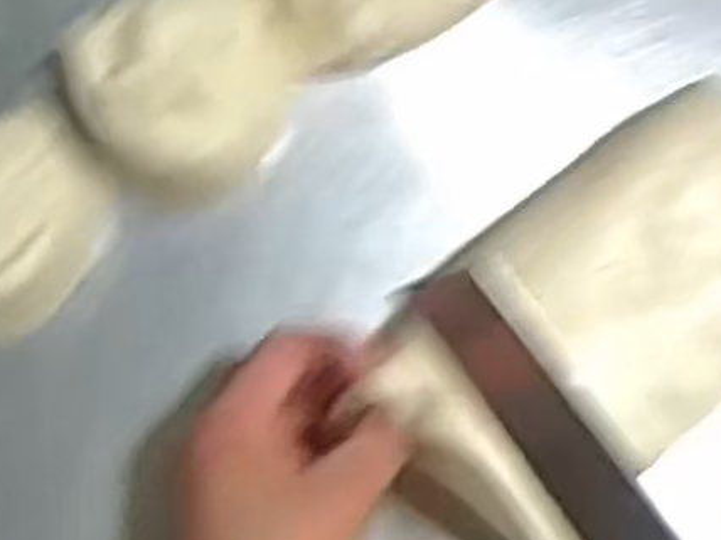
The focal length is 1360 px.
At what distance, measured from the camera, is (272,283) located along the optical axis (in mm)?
564

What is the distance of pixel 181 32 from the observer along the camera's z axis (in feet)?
1.778

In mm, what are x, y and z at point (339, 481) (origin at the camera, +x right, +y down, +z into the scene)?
(-7, 74, 474)

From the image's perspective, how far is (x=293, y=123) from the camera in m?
0.556

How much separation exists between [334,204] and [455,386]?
4.97 inches

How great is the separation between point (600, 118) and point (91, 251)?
235 mm

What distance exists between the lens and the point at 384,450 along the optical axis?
488mm

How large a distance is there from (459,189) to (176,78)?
0.135 m

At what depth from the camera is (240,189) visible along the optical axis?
1.814 ft

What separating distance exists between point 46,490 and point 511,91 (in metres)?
0.266

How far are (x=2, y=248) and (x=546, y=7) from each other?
26.7cm

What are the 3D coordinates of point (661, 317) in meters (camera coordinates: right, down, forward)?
(0.112, 0.018, 0.502)

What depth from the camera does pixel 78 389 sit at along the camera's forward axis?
54.7 centimetres

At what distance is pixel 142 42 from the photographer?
536mm

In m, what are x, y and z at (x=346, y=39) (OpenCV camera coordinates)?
(-0.006, -0.094, 0.557)

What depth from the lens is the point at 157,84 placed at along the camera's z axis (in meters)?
0.534

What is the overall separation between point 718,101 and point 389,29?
135 mm

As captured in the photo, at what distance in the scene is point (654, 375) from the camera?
501mm
